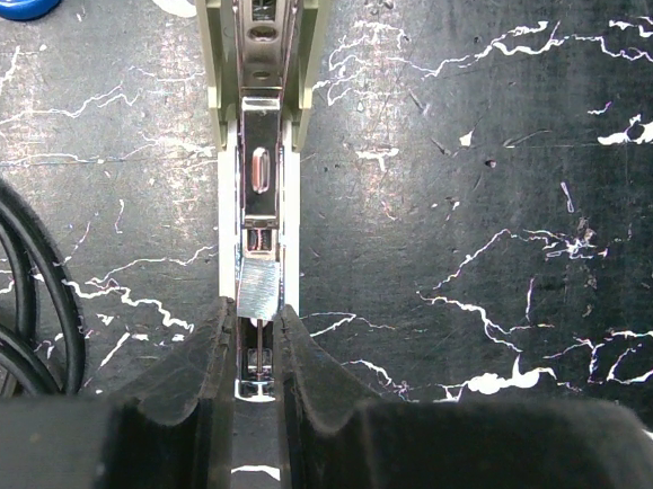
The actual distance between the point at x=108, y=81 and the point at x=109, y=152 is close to 2.7 cm.
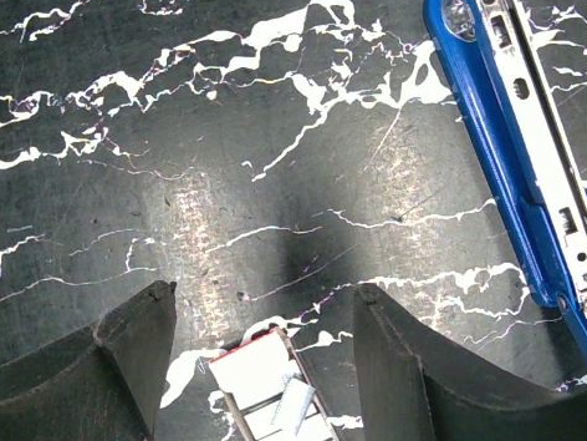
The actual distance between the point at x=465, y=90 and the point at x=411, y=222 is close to 6.2 cm.
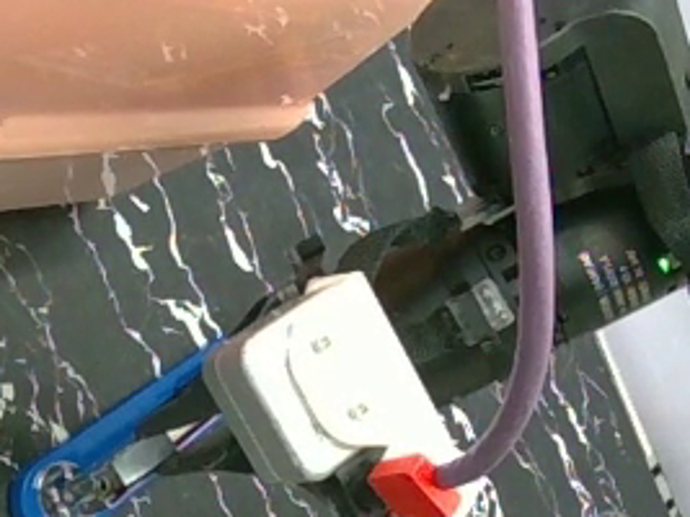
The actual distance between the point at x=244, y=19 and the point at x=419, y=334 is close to 11.2 cm.
